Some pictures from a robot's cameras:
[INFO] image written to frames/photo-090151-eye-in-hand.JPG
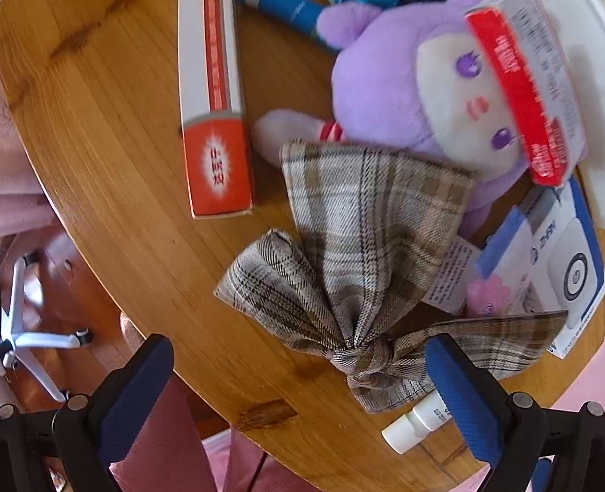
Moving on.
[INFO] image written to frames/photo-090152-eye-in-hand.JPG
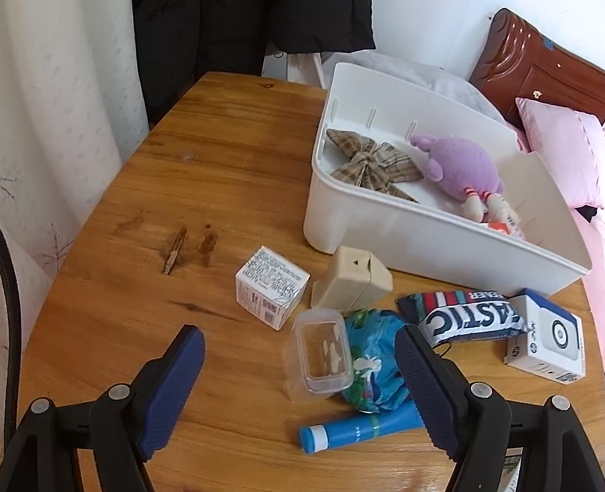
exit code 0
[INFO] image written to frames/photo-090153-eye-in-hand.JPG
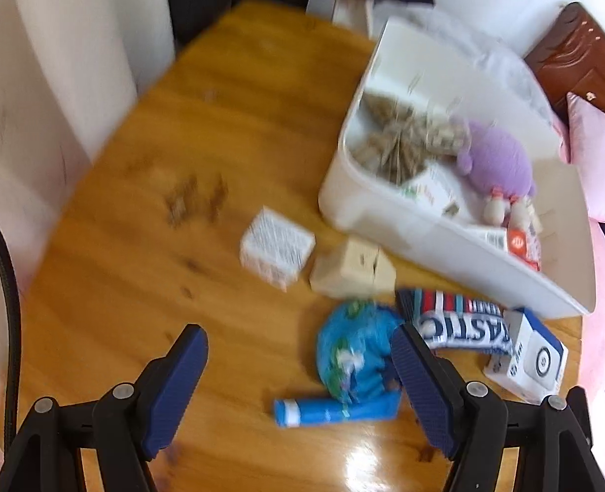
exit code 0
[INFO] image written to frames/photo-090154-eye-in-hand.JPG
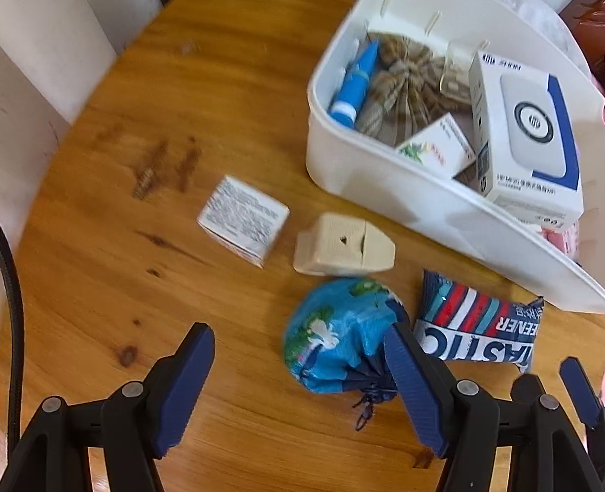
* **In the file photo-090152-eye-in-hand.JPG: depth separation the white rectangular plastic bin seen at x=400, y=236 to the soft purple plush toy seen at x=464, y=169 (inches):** 3
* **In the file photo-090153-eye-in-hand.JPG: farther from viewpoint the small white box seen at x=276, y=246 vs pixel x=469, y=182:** pixel x=469, y=182
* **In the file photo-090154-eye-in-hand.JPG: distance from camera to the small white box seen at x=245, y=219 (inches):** 6
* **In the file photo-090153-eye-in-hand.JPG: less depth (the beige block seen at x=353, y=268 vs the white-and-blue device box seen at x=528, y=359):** beige block
